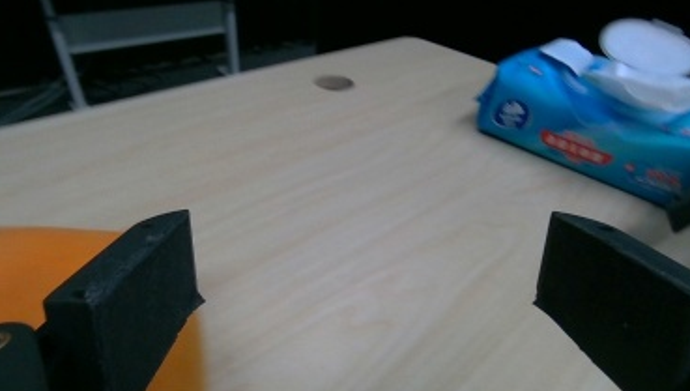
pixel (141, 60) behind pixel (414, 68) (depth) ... 146.1 cm.
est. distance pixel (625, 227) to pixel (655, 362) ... 29.1 cm.
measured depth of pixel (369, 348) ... 21.5 cm.
